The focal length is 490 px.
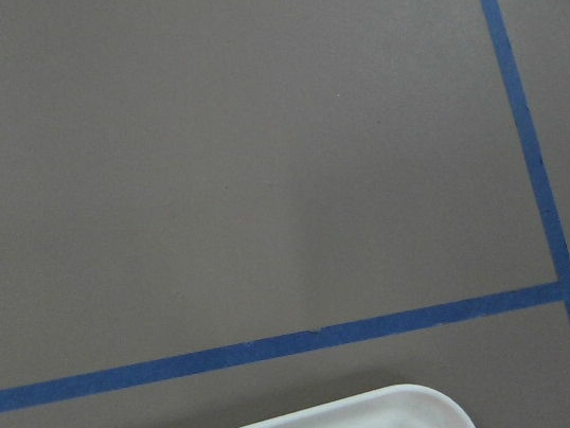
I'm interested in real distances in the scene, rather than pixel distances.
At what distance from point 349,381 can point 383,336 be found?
28mm

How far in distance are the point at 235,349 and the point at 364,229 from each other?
0.287ft

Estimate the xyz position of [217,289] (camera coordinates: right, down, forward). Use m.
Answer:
(-0.033, 0.037, 0.238)

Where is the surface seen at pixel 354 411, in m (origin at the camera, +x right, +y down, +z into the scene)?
(0.032, 0.092, 0.228)

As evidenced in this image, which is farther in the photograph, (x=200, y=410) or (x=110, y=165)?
(x=110, y=165)

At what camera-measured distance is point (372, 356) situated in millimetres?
238

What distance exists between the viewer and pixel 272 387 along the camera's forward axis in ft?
0.758

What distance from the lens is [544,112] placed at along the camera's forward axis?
0.900 ft

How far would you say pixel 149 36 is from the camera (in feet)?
0.863

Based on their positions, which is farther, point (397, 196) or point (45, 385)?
point (397, 196)

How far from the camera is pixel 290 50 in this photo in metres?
0.269

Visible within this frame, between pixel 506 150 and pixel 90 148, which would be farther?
pixel 506 150

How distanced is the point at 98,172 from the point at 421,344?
182 millimetres

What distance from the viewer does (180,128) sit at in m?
0.254

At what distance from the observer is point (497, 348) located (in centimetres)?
24.5

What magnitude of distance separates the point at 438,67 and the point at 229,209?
0.139 metres

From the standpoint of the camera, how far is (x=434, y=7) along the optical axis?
0.282 metres

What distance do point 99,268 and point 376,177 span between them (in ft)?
0.481

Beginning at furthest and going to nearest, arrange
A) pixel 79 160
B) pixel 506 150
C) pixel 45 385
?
pixel 506 150, pixel 79 160, pixel 45 385

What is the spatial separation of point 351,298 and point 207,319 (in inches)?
2.81

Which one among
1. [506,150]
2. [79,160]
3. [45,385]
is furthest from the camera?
[506,150]

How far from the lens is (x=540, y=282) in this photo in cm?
25.4

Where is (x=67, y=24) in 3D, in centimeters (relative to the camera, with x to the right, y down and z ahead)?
(-11.5, -10.0, 26.0)
